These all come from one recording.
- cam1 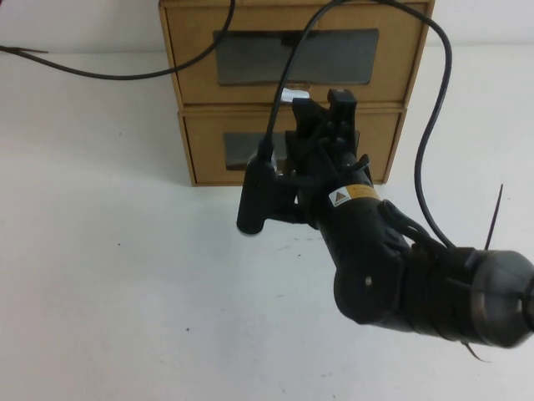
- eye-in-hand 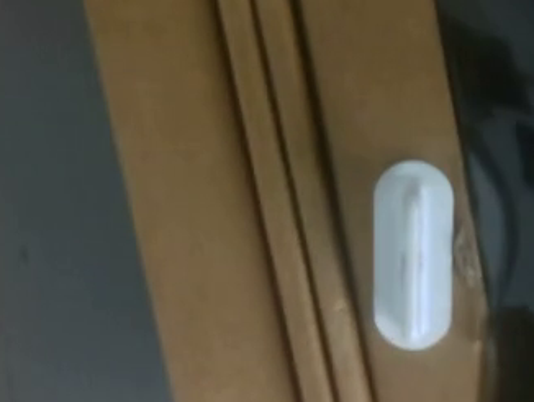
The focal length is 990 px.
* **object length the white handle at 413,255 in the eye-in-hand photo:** 4.0 cm
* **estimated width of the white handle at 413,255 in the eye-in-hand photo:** 1.6 cm
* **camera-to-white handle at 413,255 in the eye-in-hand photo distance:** 20.3 cm
